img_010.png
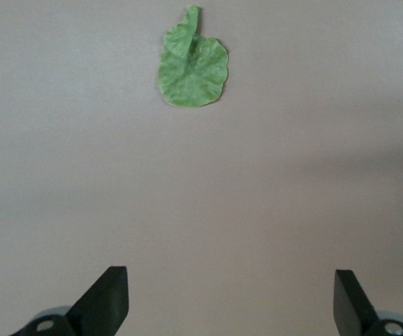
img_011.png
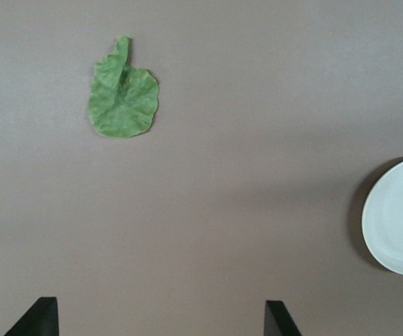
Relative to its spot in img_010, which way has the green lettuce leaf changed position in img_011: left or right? left
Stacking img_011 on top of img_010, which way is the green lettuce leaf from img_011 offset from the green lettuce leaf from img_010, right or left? left
